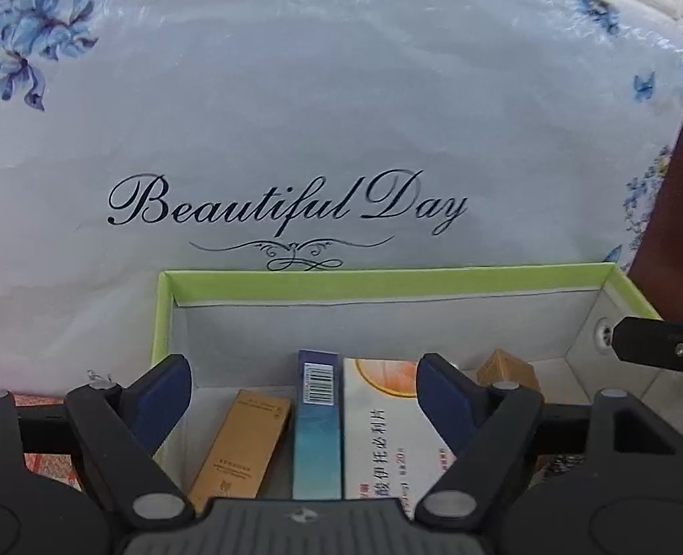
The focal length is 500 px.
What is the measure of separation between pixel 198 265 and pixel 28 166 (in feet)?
0.313

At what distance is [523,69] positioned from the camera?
0.208 meters

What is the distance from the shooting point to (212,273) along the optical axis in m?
0.237

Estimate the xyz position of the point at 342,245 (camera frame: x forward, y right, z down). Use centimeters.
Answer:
(24.5, 0.0, -1.6)

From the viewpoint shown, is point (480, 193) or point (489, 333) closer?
point (480, 193)

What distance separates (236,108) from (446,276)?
5.63 inches

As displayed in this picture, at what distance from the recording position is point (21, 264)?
0.686 feet

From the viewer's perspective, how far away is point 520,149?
23.4 centimetres

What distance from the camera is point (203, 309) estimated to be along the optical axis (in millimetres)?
247

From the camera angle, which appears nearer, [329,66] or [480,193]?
[329,66]

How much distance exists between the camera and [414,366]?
0.272 m

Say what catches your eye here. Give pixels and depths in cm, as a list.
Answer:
- tan carton [240,447]: 23.1 cm
- white-and-orange medicine box [380,431]: 23.5 cm
- lime green box [377,278]: 25.7 cm
- teal carton [317,431]: 23.3 cm

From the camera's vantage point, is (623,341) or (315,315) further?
(315,315)

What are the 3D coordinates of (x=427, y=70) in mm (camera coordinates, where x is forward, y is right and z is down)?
(200, 39, -89)

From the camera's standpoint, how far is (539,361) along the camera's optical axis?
0.334m

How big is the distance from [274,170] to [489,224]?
121 mm

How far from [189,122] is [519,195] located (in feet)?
0.562

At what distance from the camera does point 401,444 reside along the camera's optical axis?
0.229m
